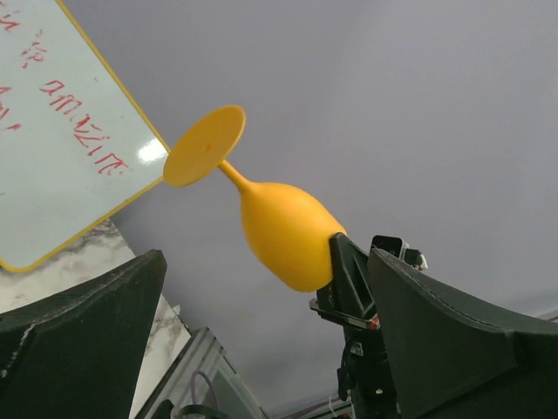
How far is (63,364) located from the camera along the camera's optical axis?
0.080 metres

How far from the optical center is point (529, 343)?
5.4 cm

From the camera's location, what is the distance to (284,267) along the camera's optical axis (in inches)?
11.77

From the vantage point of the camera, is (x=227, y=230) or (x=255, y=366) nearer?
(x=227, y=230)

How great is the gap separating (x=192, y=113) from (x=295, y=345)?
551 millimetres

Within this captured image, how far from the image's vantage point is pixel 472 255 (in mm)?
654

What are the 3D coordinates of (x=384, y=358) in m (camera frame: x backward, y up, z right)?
(-0.361, -0.153, 0.109)

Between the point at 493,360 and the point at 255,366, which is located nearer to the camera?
the point at 493,360

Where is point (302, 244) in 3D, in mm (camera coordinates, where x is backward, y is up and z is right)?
(-290, -26, 18)

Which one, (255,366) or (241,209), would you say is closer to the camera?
(241,209)

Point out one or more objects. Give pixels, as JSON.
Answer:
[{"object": "glass", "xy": [283, 231]}]

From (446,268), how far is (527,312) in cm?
18.2

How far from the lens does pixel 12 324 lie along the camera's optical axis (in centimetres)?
7.3

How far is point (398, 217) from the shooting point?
657 millimetres

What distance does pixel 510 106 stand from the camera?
568mm

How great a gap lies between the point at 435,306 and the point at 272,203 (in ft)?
0.659

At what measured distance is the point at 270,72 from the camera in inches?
24.45

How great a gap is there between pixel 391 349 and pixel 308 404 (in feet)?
2.616
